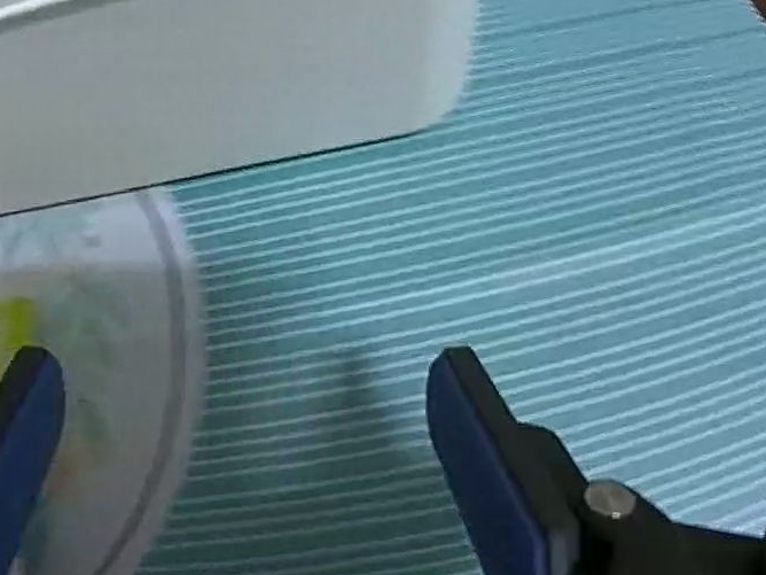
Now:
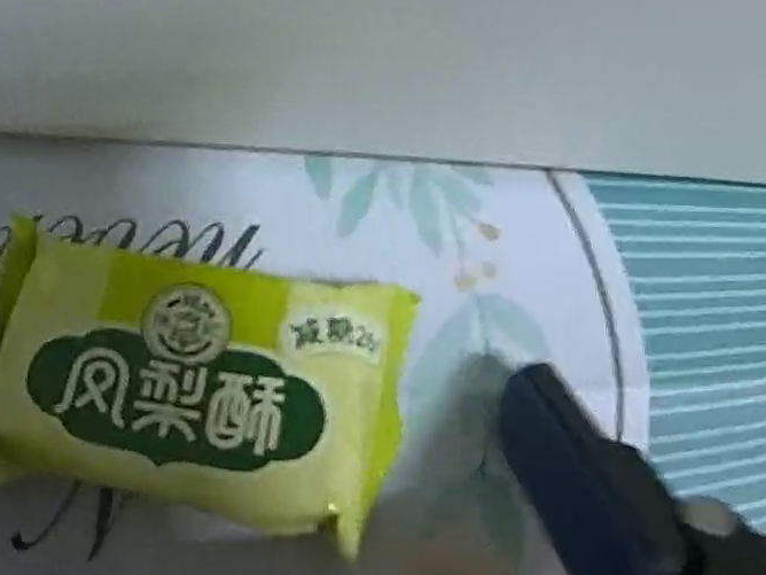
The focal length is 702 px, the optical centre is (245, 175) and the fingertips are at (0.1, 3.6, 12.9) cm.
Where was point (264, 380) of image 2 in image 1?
out of view
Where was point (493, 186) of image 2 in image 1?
[98, 209]
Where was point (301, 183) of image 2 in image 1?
out of view
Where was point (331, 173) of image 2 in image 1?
[5, 228]
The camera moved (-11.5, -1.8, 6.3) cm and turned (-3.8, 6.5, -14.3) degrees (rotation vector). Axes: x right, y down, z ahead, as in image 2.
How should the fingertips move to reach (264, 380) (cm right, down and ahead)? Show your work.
In image 1: out of view, so can't triangulate
Depth by eye ≈ 10.0 cm
Right of the camera = (x − centre x) × depth ÷ focal length = (264 − 245) × 10.0 ÷ 702 = 0.3 cm
Down from the camera = (y − centre y) × depth ÷ focal length = (380 − 175) × 10.0 ÷ 702 = 2.9 cm
Offset = (right, down, depth) − fingertips = (0.3, 2.9, 10.0) − (0.1, 3.6, 12.9) = (0.2, -0.7, -2.9) cm
Between the fingers? maybe
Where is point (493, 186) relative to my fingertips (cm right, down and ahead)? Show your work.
In image 1: (98, 209)
Lens distortion: small
Without the rotation = (98, 209) rotated by (3.8, -6.5, 14.3) degrees = (15, 115)
Shift in x = 15 − 493 = -478 px
Pixels from centre = 15 − 245 = -230 px
Depth = (focal length × move right − pixels from centre × move ahead) ÷ shift = (702 × (-11.5) − (-230) × 6.3) ÷ (-478) = (-8073 − (-1449)) ÷ (-478) = -6624 ÷ (-478) = 13.9 cm
Right of the camera ≈ 5.1 cm
Down from the camera ≈ 0.2 cm
Offset = (right, down, depth) − fingertips = (5.1, 0.2, 13.9) − (0.1, 3.6, 12.9) = (5.0, -3.4, 1.0) cm
Between the fingers? no
